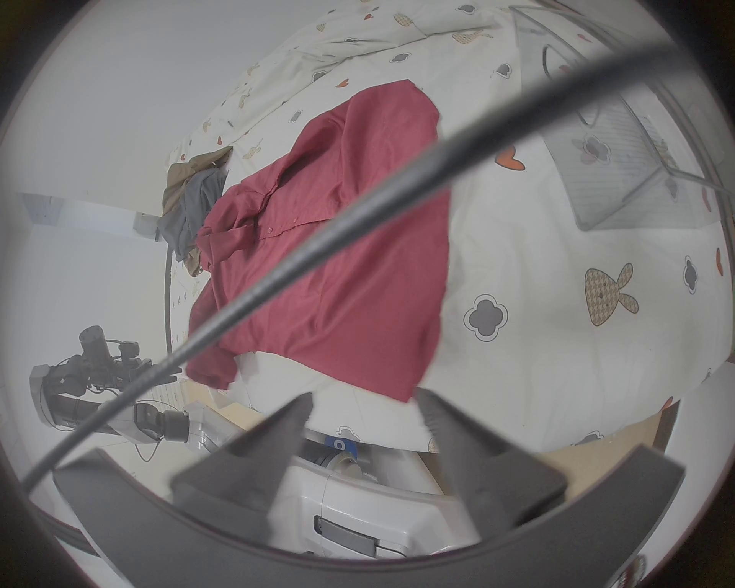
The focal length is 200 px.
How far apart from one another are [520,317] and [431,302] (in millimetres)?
98

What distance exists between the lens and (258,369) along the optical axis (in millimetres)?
371

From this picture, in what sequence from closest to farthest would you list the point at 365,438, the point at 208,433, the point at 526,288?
1. the point at 526,288
2. the point at 365,438
3. the point at 208,433

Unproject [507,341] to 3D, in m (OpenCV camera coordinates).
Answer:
(0.148, 0.050, 0.179)

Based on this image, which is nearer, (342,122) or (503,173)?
(503,173)

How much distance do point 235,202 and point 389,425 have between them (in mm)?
518

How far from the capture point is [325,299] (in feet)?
0.883

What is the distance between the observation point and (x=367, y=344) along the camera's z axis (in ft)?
0.791

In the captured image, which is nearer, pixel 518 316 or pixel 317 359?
pixel 518 316

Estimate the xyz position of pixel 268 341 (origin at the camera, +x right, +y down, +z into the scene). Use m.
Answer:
(-0.178, 0.086, 0.333)

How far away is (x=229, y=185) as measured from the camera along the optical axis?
0.499 m

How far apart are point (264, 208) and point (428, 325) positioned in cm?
39.6

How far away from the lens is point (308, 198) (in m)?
0.319

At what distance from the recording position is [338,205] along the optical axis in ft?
0.871

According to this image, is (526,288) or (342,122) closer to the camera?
(526,288)

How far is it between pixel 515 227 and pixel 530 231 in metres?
0.018

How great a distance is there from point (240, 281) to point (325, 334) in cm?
25.9

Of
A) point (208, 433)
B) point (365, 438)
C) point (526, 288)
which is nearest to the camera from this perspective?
point (526, 288)

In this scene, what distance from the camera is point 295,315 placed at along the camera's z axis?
0.302 meters

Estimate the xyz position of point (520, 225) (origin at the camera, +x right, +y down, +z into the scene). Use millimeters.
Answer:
(167, -75, 176)

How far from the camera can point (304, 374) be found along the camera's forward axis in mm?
309

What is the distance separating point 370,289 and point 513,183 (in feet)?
0.706

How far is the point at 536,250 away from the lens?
0.168 metres
